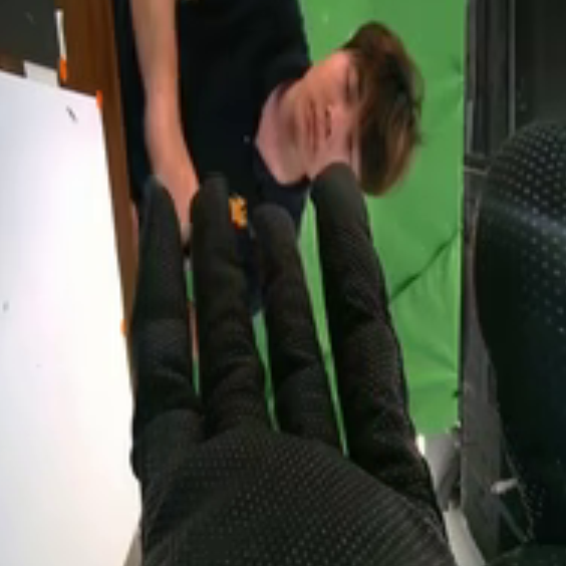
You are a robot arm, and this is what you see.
What is the direct line distance between the spot at <109, 118> and the spot at <456, 127> in centimetres?
Best guess: 128.6 centimeters.
Between the spot at <438, 197> and the spot at <34, 16>, which is nearer the lens?
The spot at <34, 16>, I think.
Distance from camera: which is greater, the white sheet at <31, 326> or the spot at <109, 118>?
It's the spot at <109, 118>.
Where along the depth axis is the spot at <456, 127>, counting from the camera in centimetres?
Depth: 130.8 centimeters.
Need depth of the spot at <112, 540> from the camera. Report lengths in centimetres.
Close to 34.2 centimeters.
What's the distance to the spot at <82, 422> from the camera position in centimetres?
The spot at <82, 422> sits about 30.5 centimeters away.
